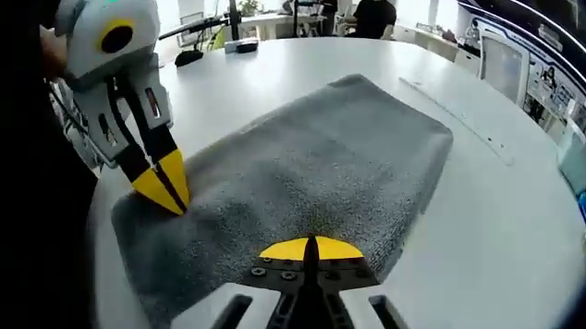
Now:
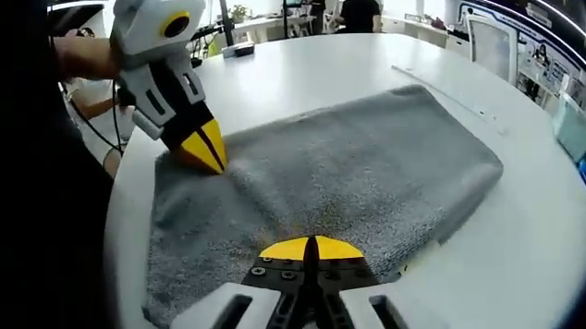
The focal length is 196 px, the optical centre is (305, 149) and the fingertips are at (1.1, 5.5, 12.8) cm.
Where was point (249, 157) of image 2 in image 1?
[235, 161]
